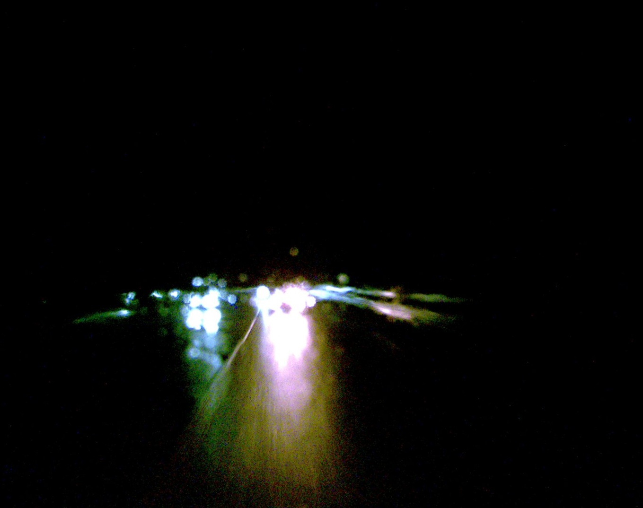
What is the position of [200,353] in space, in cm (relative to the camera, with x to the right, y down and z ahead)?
(-324, 266, 1118)

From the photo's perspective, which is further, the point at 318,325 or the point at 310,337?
the point at 318,325

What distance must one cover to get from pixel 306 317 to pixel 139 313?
1673cm

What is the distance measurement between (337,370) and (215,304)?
1173 inches

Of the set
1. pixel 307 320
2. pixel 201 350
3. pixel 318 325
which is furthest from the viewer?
pixel 307 320

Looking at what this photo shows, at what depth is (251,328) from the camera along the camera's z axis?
1697 centimetres

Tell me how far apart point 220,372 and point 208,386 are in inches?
45.3

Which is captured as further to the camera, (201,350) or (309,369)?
(201,350)

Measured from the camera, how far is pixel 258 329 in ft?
53.9

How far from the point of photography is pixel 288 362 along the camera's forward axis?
31.1 feet

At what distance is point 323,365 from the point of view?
916 cm

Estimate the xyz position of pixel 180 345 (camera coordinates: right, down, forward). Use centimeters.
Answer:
(-436, 281, 1283)

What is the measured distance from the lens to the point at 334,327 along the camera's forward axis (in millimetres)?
16727

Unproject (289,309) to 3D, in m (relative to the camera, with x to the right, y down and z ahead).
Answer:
(-2.01, 3.49, 27.23)

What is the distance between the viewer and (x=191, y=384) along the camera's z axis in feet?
24.2

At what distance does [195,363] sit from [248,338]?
14.3 ft

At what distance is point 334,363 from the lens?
9428 mm

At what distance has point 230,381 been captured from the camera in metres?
7.55

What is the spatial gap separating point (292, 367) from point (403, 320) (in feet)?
17.6

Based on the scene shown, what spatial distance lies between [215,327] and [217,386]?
11542 millimetres

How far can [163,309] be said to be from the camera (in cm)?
3773

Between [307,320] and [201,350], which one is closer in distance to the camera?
[201,350]

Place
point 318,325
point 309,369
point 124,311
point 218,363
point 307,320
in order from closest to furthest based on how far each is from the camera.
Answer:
1. point 309,369
2. point 218,363
3. point 318,325
4. point 307,320
5. point 124,311
